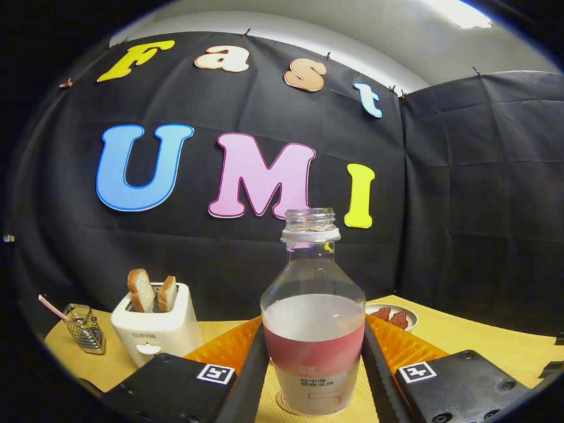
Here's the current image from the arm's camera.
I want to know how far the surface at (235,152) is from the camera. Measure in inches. The surface at (235,152) sits about 25.7 in away.
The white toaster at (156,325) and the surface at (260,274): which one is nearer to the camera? The white toaster at (156,325) is in front.
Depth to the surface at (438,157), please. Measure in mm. It's roughly 914 mm from the lens.
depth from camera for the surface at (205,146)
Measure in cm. About 61.2 cm.
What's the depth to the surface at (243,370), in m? 0.072 m, roughly.
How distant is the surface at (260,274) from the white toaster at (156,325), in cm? My estimate is 46.2 cm.
